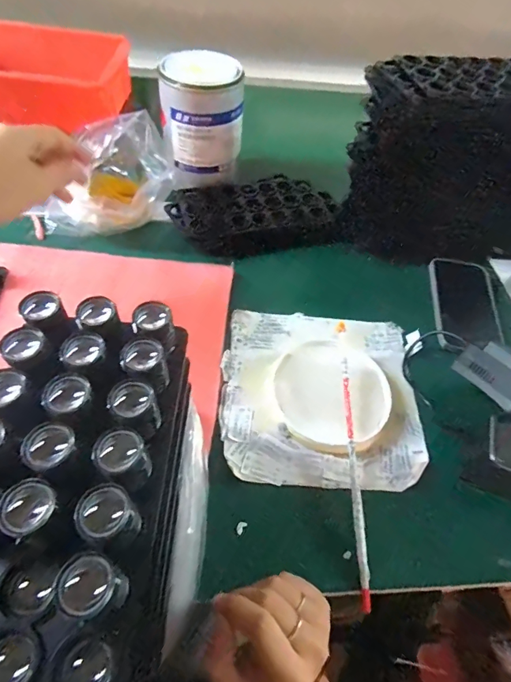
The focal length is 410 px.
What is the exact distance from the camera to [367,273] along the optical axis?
533 mm

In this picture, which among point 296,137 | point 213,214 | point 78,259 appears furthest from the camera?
point 296,137

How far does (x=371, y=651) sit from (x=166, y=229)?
616mm

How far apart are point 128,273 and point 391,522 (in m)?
0.389

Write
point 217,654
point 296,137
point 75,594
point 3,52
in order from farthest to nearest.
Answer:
point 296,137 → point 3,52 → point 217,654 → point 75,594

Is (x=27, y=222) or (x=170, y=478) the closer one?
(x=170, y=478)

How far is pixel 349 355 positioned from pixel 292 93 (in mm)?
651

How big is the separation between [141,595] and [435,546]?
282 mm

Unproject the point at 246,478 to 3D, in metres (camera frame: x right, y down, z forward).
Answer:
(-0.008, 0.123, 0.363)

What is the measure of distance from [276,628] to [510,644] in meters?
0.704

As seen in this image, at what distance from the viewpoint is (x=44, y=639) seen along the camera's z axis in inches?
6.75

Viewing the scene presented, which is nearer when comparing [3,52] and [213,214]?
[213,214]

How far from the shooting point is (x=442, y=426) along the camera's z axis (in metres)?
0.428

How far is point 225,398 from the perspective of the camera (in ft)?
1.332

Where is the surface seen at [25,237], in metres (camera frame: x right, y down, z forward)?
(-0.294, -0.132, 0.520)

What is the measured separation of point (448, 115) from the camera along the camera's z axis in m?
0.452

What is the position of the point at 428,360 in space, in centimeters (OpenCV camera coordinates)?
(19.1, 2.2, 44.9)

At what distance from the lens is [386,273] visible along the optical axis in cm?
52.8

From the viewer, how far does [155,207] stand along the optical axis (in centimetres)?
53.7

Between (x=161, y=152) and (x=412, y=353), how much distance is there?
410 mm

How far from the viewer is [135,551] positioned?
0.286 metres

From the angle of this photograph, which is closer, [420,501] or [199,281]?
[420,501]

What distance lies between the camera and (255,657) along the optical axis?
0.253 meters
